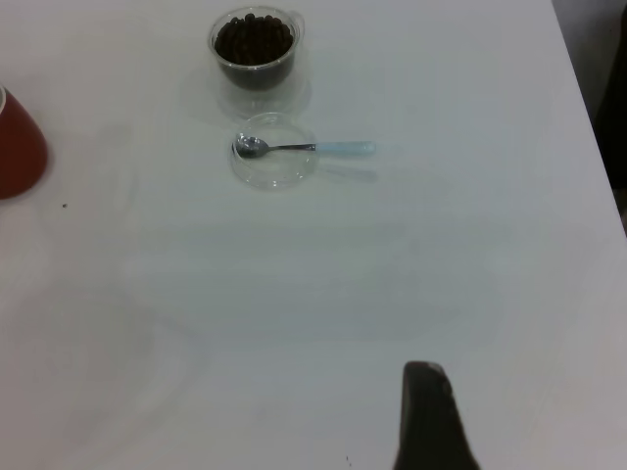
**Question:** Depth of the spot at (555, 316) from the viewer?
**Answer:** 49.2 cm

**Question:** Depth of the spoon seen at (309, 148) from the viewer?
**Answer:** 59.2 cm

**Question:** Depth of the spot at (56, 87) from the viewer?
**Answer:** 64.9 cm

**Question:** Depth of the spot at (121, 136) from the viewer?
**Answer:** 61.0 cm

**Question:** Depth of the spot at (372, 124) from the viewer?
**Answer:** 60.4 cm

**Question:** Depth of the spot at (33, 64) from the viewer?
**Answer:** 66.9 cm

